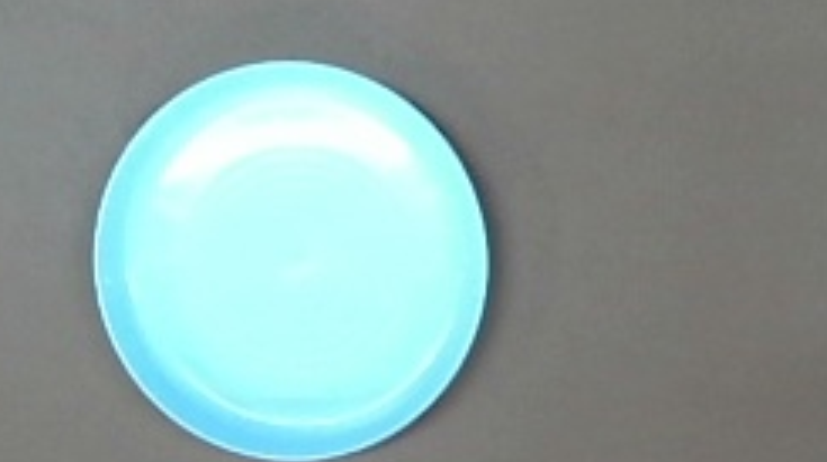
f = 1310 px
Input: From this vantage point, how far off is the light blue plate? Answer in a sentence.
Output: The estimated depth of the light blue plate from the camera is 61.9 centimetres.
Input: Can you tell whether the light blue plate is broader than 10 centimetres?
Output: yes
